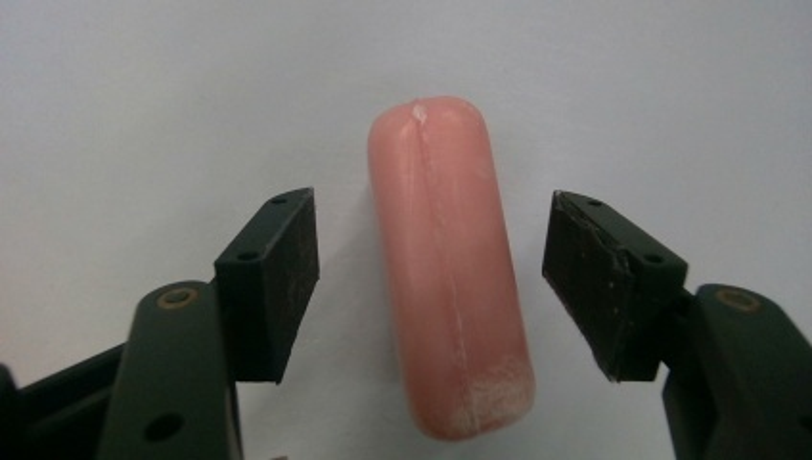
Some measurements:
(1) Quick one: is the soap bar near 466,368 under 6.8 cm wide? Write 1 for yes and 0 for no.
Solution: 1
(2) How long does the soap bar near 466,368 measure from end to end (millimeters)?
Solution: Around 76 mm.
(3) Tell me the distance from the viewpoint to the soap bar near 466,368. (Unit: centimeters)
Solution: Around 8.9 cm.
